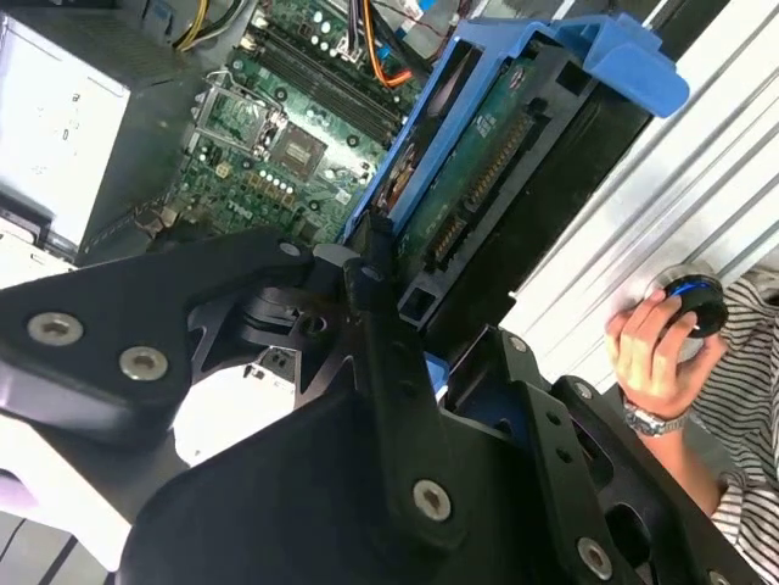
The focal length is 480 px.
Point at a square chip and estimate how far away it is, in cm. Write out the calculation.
Position in the image: (298, 151)
Endpoints: (279, 140), (317, 164)
Span in pixels = √((317 − 279)² + (164 − 140)²) = 45 px
Real span ≈ 4.1 cm
Depth = focal length × real span / span in pixels = 480 × 4.1 / 45 = 43.7 cm
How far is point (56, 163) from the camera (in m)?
0.326
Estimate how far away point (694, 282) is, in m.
0.480
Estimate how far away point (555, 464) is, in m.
0.084
